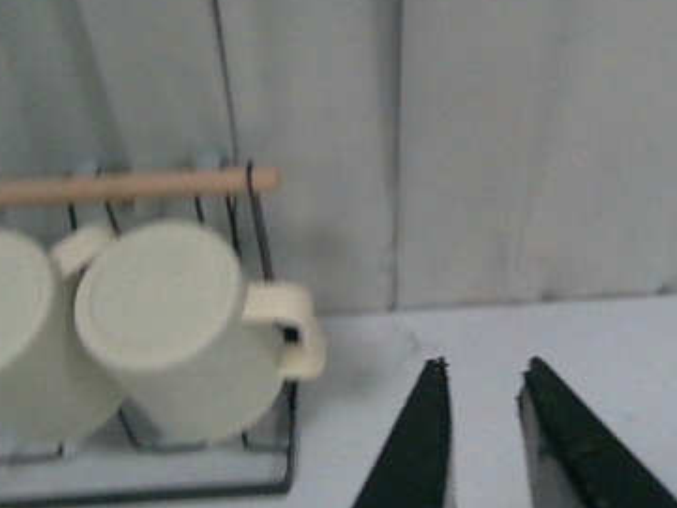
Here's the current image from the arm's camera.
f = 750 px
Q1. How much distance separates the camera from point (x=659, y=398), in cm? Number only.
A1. 46.8

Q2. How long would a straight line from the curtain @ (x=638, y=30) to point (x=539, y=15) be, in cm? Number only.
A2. 5.8

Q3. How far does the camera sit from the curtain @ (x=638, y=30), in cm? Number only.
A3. 38.6

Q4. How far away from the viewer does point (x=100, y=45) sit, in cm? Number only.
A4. 38.9

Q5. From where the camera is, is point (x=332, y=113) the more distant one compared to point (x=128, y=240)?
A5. yes

